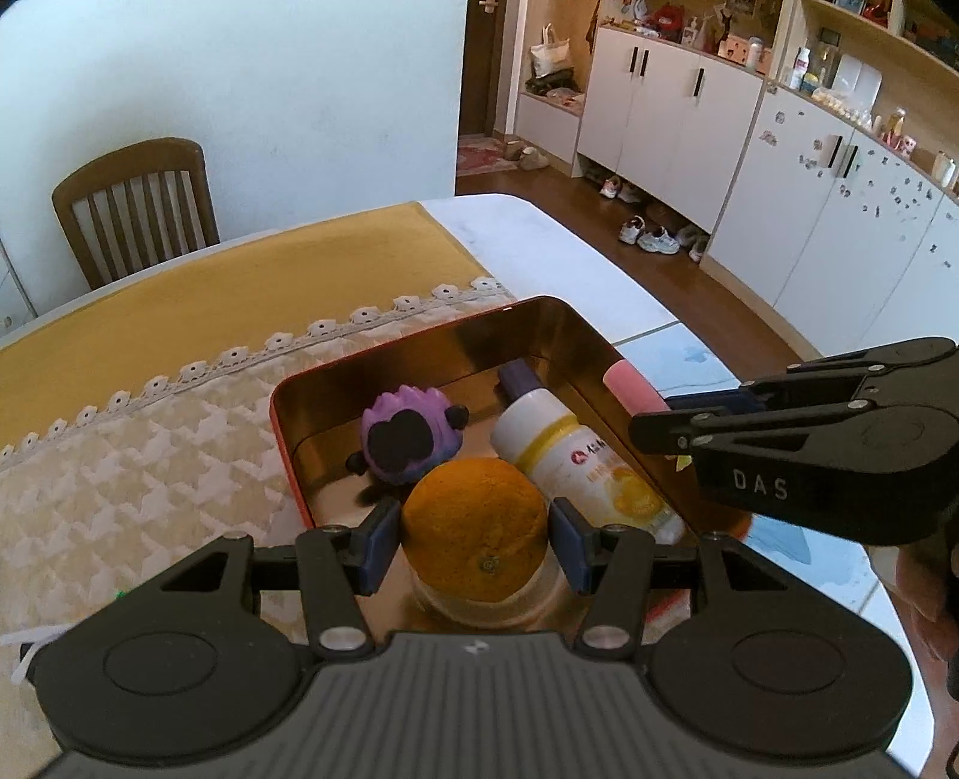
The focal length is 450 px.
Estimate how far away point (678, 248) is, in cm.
189.1
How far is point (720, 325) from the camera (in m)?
1.606
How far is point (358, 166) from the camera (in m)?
1.039
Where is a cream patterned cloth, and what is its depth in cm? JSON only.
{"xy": [150, 456], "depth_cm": 24.0}
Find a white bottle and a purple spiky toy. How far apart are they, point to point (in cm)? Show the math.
White bottle: at (570, 447), depth ≈ 21.1 cm
Purple spiky toy: at (408, 435), depth ≈ 20.7 cm
Difference in the image plane ≈ 7.7 cm
Depth difference = 21.1 − 20.7 = 0.4 cm
Straight-line distance = √(difference in the image plane² + depth difference²) = √(7.7² + 0.4²) = 7.7 cm
